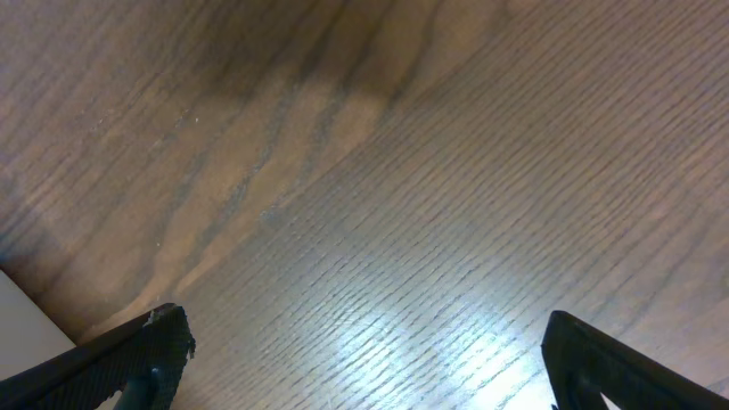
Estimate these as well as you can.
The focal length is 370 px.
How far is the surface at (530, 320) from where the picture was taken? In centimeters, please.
Approximately 19.5 centimeters.
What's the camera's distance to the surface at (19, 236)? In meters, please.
Close to 0.197 meters.
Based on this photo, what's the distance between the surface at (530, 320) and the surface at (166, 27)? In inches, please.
Straight line: 9.2 inches.
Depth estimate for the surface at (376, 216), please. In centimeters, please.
About 18.8 centimeters from the camera.
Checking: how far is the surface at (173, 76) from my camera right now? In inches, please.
Looks like 7.0 inches.
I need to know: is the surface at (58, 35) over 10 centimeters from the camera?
Yes
